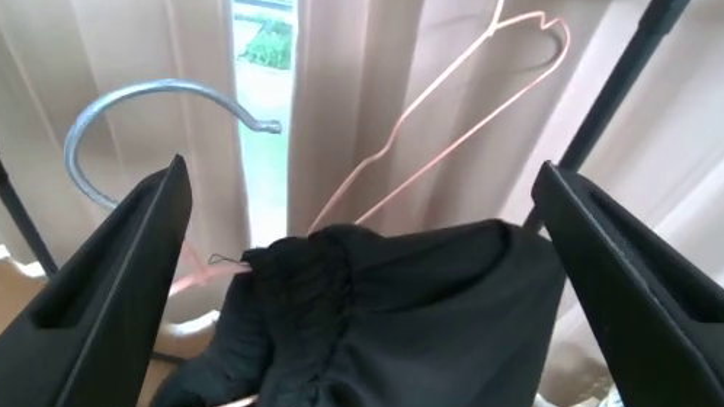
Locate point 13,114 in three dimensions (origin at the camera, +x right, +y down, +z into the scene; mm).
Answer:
(-637, -164, 797)

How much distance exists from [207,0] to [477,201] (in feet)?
1.639

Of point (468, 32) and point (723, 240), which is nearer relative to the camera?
point (468, 32)

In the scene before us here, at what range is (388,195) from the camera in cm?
76.9

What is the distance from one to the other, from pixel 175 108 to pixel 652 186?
0.757 meters

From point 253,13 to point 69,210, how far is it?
2.325 feet

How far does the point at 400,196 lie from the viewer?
804mm

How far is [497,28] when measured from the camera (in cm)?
53.8

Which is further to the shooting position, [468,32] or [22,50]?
[22,50]

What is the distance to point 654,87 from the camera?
1.951 feet

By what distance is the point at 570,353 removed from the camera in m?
1.089

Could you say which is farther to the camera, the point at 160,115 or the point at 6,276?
the point at 6,276

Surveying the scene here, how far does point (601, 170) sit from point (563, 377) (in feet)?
2.225

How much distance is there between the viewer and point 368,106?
2.363 ft

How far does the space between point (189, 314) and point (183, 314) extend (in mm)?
16

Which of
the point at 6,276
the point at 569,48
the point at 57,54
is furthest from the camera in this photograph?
the point at 6,276

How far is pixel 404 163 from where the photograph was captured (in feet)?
2.393

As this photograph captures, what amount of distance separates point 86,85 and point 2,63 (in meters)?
0.146

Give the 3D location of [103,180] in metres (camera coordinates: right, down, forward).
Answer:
(-0.525, -0.046, 0.906)

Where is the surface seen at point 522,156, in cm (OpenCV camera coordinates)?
(22.1, -6.6, 66.6)

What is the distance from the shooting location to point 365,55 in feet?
2.152

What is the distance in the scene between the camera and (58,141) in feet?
2.795

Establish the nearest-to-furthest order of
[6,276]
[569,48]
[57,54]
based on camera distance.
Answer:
1. [569,48]
2. [57,54]
3. [6,276]
